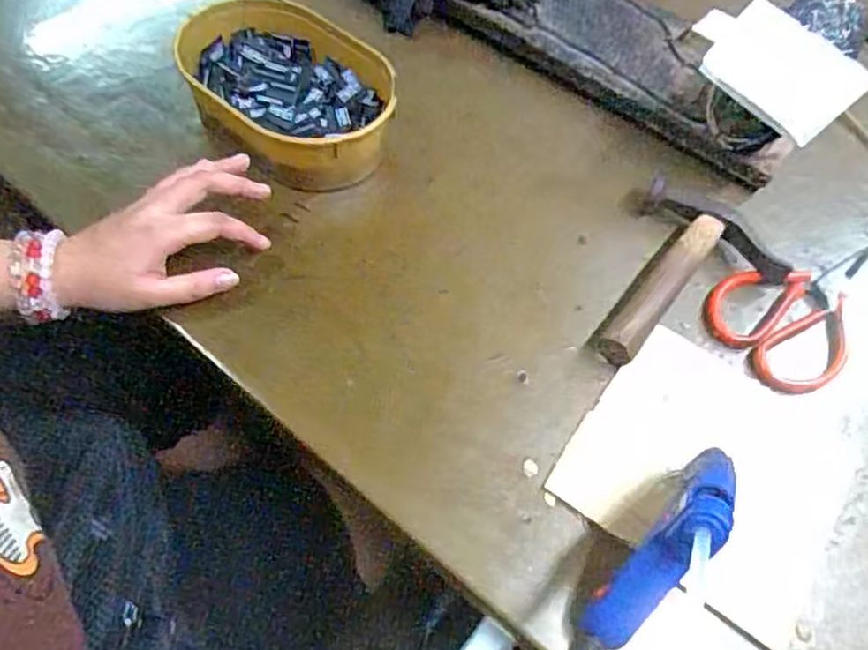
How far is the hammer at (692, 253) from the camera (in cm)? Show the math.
Edges: (600, 354), (786, 261)
Physical span across the view ≈ 15.7 cm
Span in pixels = √((786 − 600)² + (354 − 261)²) = 208 px
Focal length ≈ 640 px
Distance from the camera = focal length × physical span / span in pixels = 640 × 15.7 / 208 = 48.3 cm
